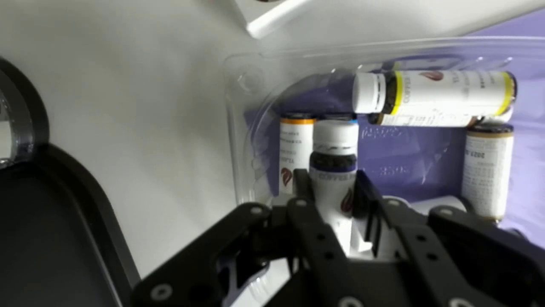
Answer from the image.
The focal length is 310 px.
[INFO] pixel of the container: column 249, row 81
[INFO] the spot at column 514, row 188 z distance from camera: 21 centimeters.
